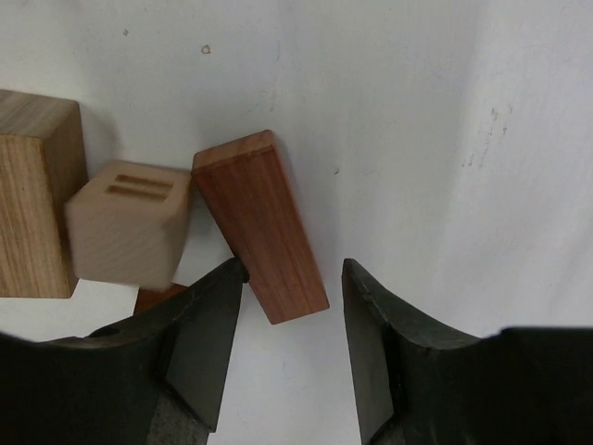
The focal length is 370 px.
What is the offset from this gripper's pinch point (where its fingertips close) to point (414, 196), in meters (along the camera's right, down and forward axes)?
(0.054, -0.029, 0.009)

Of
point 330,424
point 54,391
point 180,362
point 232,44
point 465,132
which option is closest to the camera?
point 54,391

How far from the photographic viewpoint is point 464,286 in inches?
7.99

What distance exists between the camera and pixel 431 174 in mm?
154

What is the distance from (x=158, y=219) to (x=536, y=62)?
0.14 m

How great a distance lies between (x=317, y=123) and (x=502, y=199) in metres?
0.10

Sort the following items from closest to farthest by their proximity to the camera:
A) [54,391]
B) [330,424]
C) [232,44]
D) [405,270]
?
[54,391]
[232,44]
[405,270]
[330,424]

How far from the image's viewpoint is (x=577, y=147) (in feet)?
0.52

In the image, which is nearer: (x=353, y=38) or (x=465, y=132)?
(x=353, y=38)

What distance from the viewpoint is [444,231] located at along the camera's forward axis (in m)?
0.17

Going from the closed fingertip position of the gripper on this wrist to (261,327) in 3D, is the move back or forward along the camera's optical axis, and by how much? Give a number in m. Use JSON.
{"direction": "forward", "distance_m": 0.046}

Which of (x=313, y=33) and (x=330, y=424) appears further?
(x=330, y=424)

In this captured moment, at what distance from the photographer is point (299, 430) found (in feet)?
0.91

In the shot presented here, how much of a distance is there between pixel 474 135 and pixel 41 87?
15.3 centimetres

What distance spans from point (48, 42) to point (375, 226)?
0.13 metres

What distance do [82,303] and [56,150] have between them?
91 mm

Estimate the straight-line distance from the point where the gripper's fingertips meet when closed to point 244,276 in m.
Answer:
0.02

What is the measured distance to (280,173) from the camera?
0.12 m

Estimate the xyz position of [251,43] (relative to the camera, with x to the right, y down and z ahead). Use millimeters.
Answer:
(-16, -55, 112)

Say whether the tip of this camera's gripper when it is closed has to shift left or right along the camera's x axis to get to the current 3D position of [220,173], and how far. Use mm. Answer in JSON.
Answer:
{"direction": "left", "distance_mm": 22}

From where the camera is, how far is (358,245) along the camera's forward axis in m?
0.17

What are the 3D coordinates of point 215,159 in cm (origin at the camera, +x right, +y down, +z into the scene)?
(-2.9, -2.0, 12.0)

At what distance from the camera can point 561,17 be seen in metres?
0.12

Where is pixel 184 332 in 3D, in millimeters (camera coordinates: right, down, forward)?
(-26, 25, 80)

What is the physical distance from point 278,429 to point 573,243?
9.15 inches

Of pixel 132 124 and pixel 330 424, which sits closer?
pixel 132 124

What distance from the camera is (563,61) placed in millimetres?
133
